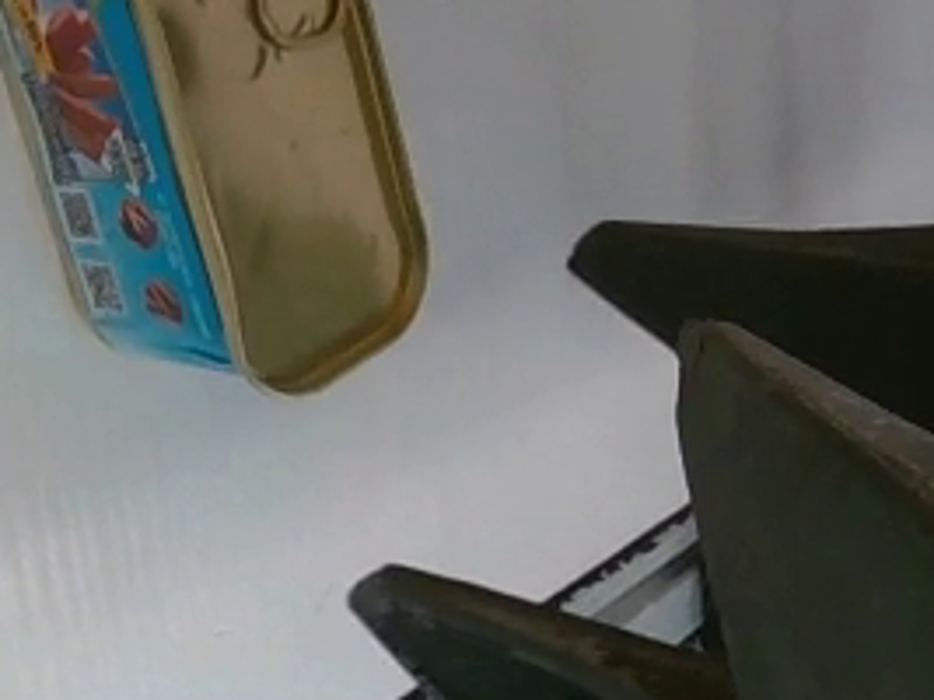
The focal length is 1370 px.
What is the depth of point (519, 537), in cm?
38.6
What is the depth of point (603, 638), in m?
0.191
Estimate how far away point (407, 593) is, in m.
0.203
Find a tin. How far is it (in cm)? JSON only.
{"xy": [183, 15], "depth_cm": 23.5}
